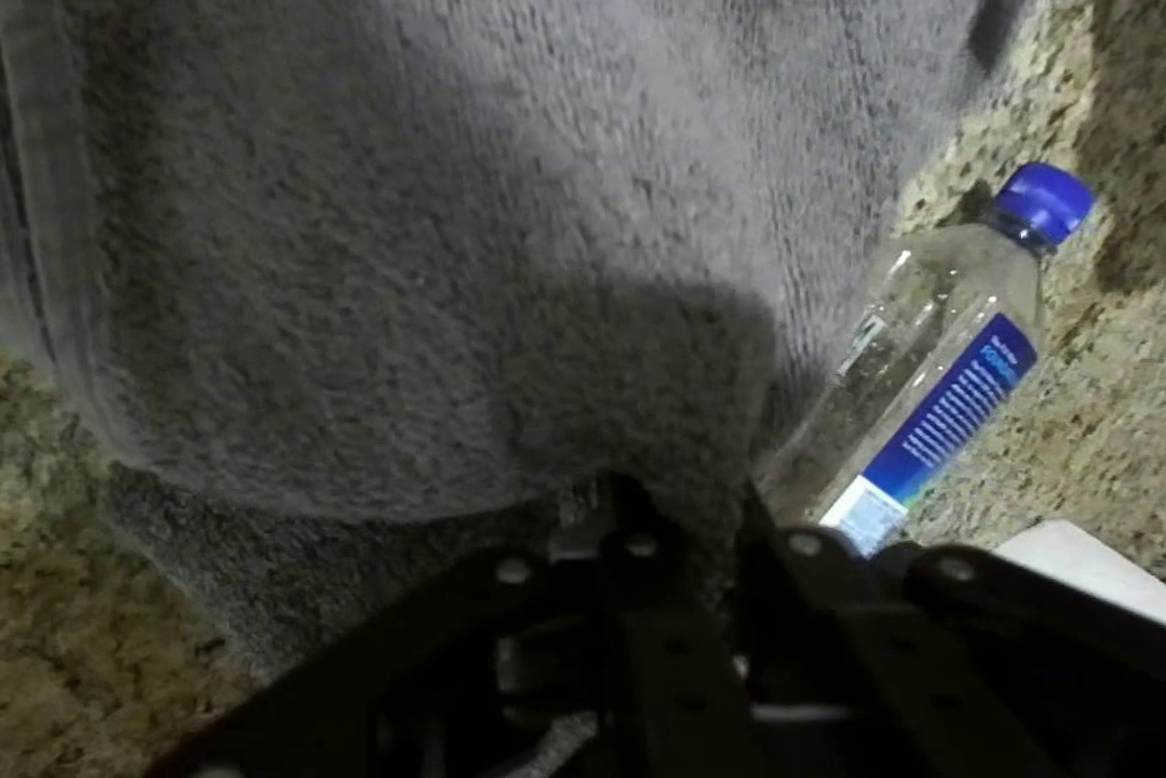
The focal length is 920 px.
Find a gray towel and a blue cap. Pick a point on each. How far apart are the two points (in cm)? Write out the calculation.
Gray towel: at (424, 227), depth ≈ 14.4 cm
Blue cap: at (1046, 198), depth ≈ 33.1 cm
Gap across the image ≈ 21.3 cm
Depth gap = 33.1 − 14.4 = 18.7 cm
Distance = √(gap across the image² + depth gap²) = √(21.3² + 18.7²) = 28.3 cm
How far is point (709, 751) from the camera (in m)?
0.080
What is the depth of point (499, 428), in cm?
15.1
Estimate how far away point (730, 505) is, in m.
0.142
